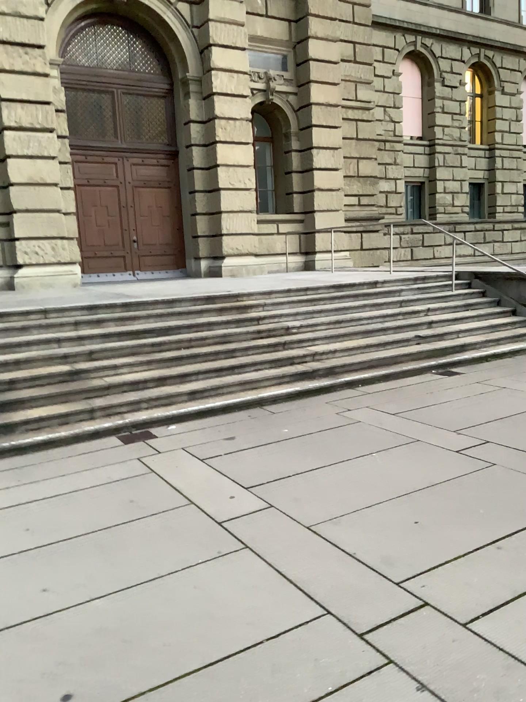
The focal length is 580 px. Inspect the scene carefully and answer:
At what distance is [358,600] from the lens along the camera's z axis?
2.68 metres

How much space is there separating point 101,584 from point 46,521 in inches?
38.6

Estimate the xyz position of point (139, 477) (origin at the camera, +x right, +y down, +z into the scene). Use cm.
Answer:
(-93, 102, 444)

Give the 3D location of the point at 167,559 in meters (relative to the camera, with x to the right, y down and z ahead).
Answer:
(-0.51, 1.17, 3.15)

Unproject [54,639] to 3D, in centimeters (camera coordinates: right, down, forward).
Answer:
(-90, 129, 254)

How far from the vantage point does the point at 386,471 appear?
427 centimetres

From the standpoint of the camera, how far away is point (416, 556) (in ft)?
9.99

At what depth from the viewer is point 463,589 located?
2727mm

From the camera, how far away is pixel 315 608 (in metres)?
2.63

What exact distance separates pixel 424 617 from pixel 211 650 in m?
0.93

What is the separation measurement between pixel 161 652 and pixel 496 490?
245 centimetres

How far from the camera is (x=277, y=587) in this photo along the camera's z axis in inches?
111

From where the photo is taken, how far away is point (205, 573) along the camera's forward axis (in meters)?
2.99

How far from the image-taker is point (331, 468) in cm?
440

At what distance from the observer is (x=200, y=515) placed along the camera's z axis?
3695 mm
